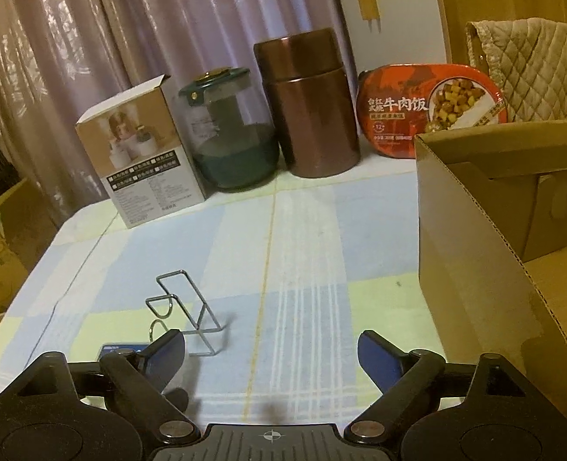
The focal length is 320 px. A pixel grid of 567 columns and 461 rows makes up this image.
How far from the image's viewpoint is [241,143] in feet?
1.35

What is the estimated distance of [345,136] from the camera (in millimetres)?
414

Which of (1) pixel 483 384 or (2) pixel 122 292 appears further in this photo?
(2) pixel 122 292

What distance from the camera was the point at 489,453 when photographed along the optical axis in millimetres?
41

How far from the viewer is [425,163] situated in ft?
0.57

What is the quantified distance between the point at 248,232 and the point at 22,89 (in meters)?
1.57

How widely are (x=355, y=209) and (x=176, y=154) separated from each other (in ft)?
0.79

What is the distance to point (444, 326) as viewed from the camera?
19.0 centimetres

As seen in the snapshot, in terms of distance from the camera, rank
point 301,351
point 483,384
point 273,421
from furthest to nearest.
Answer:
point 301,351, point 273,421, point 483,384

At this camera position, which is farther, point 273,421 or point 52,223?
point 52,223

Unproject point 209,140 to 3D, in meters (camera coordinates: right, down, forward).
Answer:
(-0.094, -0.117, 0.402)

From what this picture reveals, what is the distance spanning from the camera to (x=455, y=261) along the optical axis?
0.15 metres

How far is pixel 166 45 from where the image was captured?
3.530ft

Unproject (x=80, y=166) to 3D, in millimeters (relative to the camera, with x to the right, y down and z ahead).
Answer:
(-983, -332, 1359)

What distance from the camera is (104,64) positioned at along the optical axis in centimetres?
110.5

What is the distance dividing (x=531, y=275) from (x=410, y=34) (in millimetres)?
546

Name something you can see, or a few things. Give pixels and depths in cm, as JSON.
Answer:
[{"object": "cardboard box", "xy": [491, 234], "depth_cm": 10.5}]
